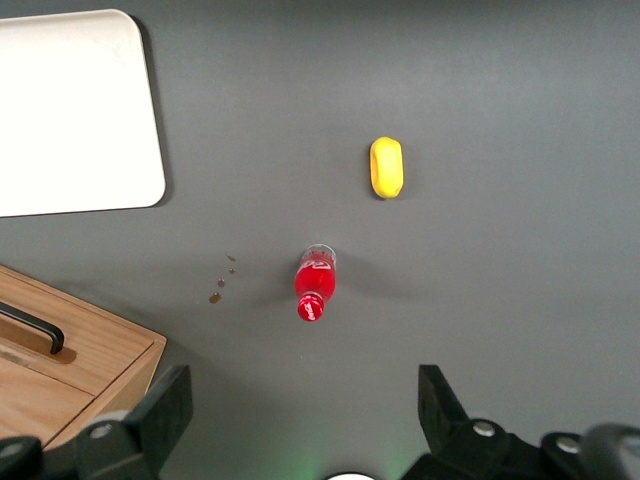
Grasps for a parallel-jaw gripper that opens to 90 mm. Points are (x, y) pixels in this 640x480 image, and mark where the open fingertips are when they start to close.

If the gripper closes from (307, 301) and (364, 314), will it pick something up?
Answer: No

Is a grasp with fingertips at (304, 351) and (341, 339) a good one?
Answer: No

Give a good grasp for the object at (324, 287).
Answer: [[291, 290], [334, 297]]

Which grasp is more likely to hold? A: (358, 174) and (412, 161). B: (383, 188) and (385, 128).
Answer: A

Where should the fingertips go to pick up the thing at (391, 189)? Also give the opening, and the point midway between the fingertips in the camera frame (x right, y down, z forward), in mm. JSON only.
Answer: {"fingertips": [[363, 170], [407, 165]], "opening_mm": 61, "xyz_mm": [84, -102, 540]}

